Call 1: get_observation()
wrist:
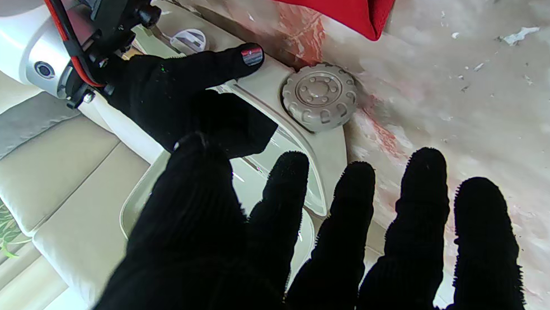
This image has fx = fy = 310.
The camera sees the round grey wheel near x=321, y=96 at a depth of 21.9 centimetres.
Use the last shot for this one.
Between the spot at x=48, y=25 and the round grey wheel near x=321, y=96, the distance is 19.3 centimetres.
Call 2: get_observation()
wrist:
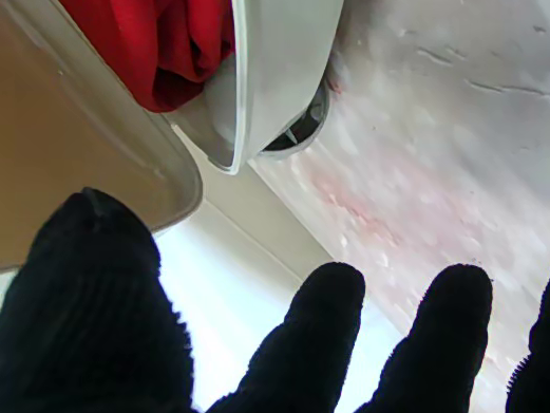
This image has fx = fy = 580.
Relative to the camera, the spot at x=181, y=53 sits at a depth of 23.0 centimetres.
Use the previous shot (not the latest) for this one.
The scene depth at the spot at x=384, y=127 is 24.7 centimetres.
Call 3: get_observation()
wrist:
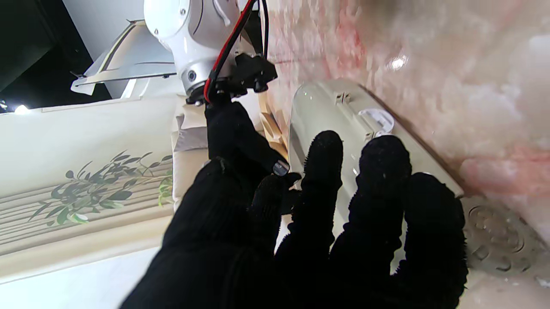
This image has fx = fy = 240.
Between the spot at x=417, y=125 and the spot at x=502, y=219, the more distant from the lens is the spot at x=417, y=125.
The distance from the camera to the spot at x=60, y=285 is 58.0 centimetres.
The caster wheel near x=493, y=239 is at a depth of 16.8 centimetres.
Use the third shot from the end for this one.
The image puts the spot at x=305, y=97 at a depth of 22.0 centimetres.
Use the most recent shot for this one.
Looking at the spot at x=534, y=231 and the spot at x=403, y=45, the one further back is the spot at x=403, y=45.
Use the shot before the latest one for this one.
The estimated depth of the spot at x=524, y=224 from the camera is 21.5 centimetres.
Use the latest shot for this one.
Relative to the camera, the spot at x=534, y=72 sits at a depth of 14.5 centimetres.
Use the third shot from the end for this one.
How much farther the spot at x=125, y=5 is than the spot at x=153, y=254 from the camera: 14.3 centimetres.
